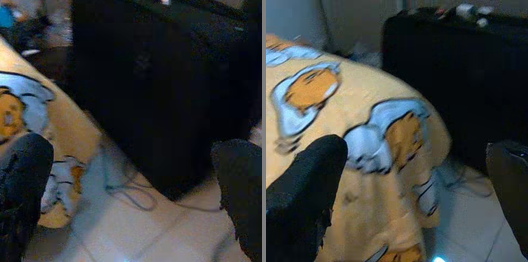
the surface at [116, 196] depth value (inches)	35.5
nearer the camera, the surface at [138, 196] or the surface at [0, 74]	surface at [0, 74]
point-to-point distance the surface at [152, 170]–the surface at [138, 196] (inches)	4.3
